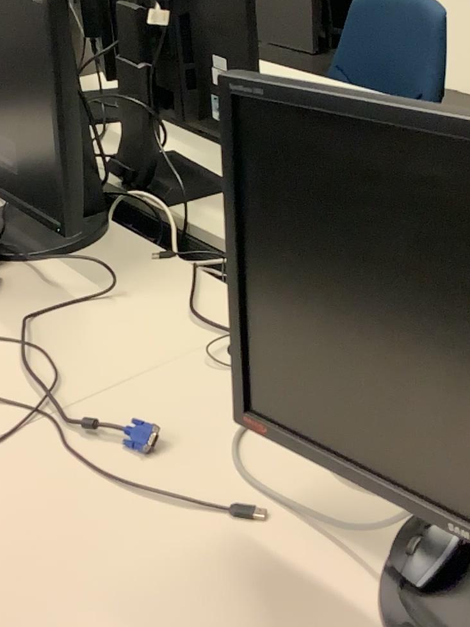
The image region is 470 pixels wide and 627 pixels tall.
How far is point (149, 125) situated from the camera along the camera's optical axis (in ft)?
6.98

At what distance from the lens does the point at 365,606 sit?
0.98 m

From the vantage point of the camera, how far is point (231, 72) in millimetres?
882

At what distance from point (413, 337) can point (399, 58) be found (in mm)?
1783

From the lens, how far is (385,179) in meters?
0.81

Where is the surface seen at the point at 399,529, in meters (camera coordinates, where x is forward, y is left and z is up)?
(1.04, -0.16, -0.21)

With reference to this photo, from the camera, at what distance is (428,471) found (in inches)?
34.9

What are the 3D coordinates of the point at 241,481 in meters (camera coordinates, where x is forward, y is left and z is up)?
(1.15, -0.01, -0.18)

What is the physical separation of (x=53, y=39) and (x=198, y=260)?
44 centimetres

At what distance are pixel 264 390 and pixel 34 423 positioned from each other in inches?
15.3

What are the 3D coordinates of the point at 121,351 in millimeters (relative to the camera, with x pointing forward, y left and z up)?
(1406, 156, -51)

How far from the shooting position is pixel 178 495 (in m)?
1.14

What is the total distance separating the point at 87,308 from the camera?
152 centimetres

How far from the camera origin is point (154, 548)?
107 cm

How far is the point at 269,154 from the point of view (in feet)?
2.94
